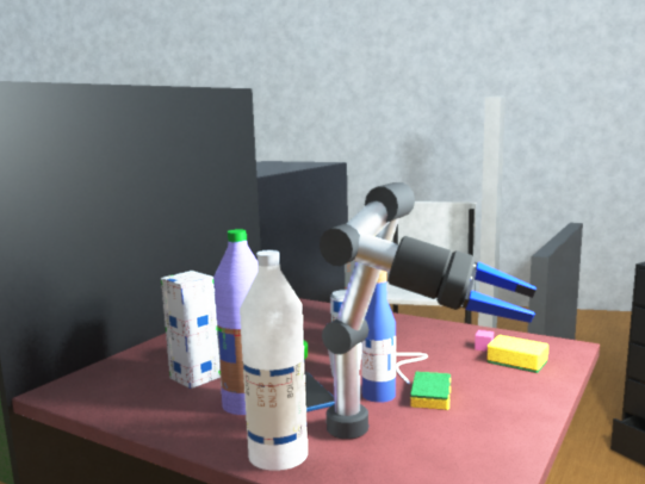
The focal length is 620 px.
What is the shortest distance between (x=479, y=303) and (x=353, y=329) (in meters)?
0.23

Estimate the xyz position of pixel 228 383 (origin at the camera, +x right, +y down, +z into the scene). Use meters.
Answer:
(-0.160, 0.240, 1.047)

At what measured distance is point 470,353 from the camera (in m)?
1.29

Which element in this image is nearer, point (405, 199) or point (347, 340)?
point (405, 199)

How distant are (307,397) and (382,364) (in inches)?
5.81

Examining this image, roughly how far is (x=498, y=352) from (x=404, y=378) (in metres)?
0.20

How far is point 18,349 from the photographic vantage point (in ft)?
3.76

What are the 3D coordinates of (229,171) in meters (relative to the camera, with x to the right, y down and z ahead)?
(-0.242, -0.185, 1.621)

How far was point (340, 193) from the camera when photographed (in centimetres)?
276.1

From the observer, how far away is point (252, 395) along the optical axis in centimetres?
87.0

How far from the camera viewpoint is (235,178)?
5.394ft

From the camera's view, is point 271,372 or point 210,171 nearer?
point 271,372

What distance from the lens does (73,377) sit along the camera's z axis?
1228 millimetres

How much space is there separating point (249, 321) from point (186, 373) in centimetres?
37.7

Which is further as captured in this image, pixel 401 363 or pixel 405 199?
pixel 401 363

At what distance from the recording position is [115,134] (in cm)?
129.8

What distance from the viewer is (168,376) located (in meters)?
1.22
